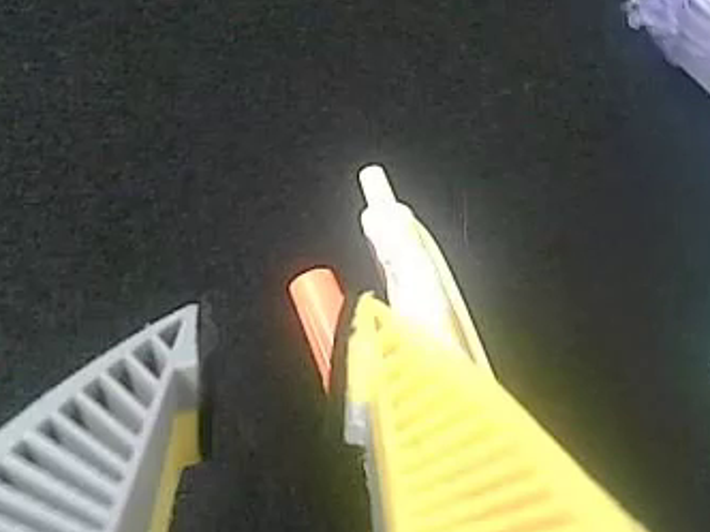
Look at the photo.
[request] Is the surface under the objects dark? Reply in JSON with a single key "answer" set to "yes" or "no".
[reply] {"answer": "yes"}
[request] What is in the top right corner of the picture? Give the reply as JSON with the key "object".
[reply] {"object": "a crumpled, pale purple item that looks like cloth or plastic"}
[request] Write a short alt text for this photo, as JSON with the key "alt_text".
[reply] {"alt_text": "A gripper with two ribbed fingers reaching over a dark surface, near an orange cylindrical object and a brightly lit white and yellow pen-like object."}
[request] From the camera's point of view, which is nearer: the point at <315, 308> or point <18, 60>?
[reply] the point at <315, 308>
